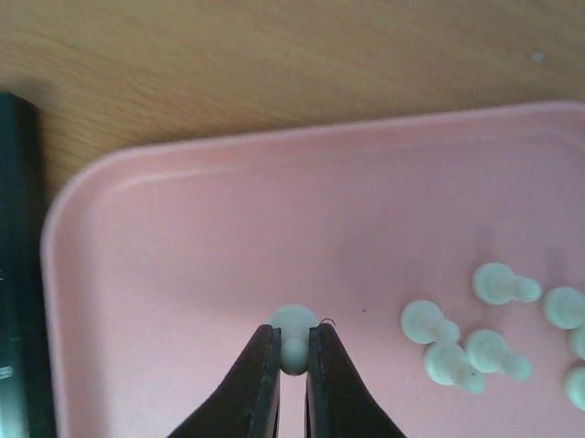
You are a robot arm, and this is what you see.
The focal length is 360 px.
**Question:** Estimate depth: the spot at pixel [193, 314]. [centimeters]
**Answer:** The camera is 13.2 centimeters from the spot at pixel [193, 314].

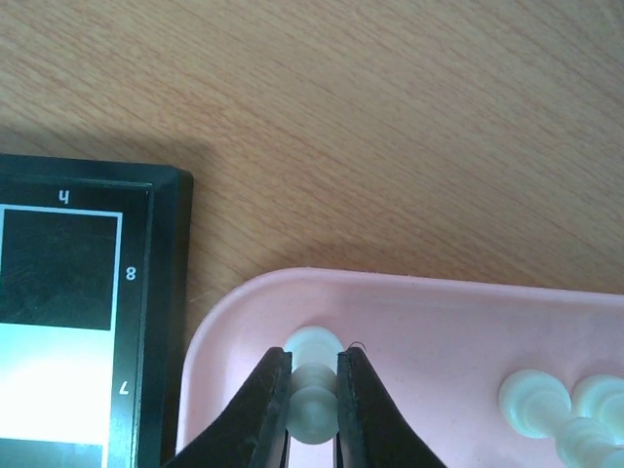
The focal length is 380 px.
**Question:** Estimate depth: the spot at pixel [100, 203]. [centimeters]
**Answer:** The camera is 10.4 centimeters from the spot at pixel [100, 203].

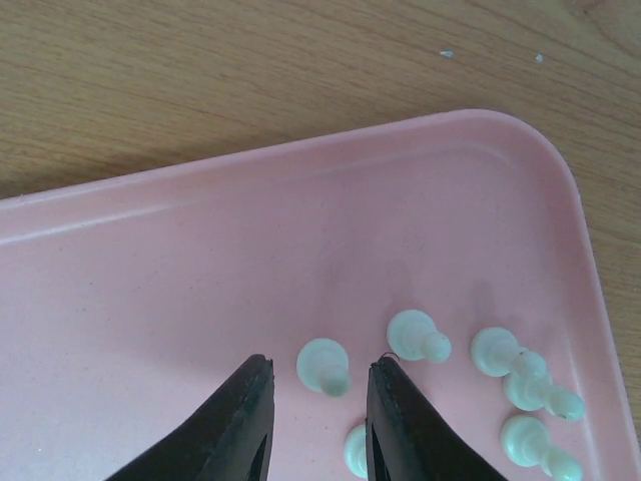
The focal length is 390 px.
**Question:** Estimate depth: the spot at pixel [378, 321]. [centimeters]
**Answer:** The camera is 12.6 centimeters from the spot at pixel [378, 321].

